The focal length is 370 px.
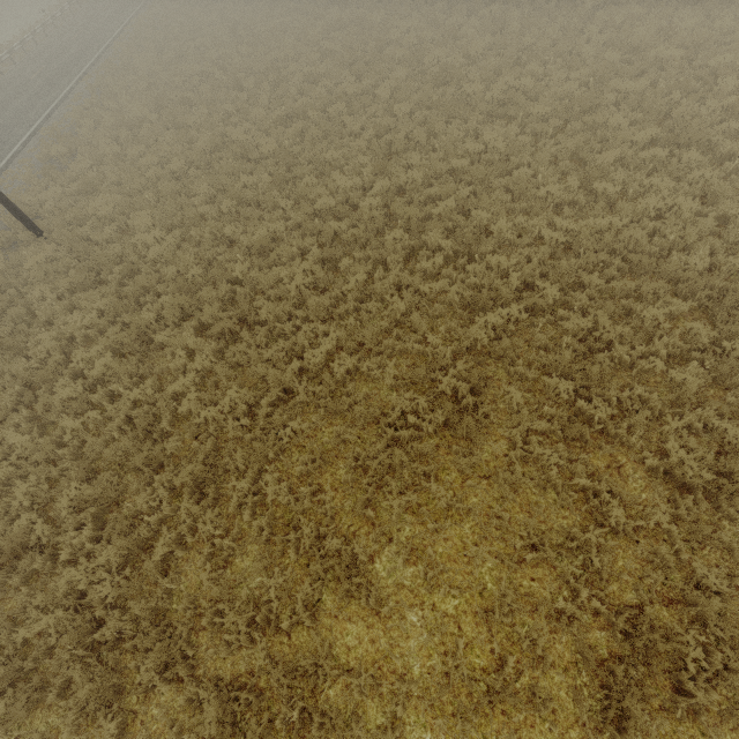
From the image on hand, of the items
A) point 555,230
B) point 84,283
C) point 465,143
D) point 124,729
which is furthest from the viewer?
point 465,143

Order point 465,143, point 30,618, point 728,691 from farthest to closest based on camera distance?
point 465,143 → point 30,618 → point 728,691

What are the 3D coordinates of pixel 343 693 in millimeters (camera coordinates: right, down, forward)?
(-352, 4386, 5004)

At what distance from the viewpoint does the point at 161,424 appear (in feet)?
25.2

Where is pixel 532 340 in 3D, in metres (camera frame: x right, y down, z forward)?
(3.29, -0.59, 7.43)

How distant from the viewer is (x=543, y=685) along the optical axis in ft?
15.7

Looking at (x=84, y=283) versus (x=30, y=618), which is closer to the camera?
(x=30, y=618)

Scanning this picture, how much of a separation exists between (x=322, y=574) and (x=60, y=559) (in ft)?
15.4

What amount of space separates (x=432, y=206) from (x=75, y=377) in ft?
33.0

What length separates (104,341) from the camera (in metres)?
8.87

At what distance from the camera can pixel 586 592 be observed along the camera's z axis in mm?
4965

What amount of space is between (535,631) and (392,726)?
7.33 feet

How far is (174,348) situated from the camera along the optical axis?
346 inches

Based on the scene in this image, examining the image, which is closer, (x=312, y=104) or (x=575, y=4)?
(x=312, y=104)

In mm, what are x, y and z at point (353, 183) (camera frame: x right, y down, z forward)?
(-494, -5906, 11703)

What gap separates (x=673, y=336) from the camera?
6.91 meters

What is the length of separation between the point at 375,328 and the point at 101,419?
20.8ft

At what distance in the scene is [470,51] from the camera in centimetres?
1451

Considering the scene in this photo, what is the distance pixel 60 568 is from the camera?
6.41m

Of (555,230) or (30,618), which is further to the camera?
(555,230)

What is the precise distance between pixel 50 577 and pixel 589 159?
15411mm

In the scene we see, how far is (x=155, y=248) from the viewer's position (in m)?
10.6

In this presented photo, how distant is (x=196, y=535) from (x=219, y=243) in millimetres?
8166
